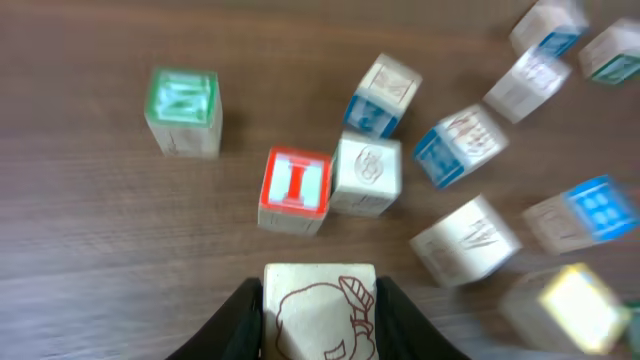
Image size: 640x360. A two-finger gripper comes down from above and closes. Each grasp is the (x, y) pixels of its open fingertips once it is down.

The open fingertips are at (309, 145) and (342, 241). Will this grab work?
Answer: Yes

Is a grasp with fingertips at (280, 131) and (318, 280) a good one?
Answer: Yes

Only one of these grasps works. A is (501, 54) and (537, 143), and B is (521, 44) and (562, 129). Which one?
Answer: A

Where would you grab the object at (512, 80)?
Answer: [[485, 71], [545, 118]]

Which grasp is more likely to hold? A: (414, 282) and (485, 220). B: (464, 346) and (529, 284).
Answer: A

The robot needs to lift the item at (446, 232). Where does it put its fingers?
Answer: [[402, 292], [500, 221]]

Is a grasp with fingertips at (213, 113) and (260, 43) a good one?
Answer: No

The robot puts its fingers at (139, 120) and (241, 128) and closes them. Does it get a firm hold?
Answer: Yes

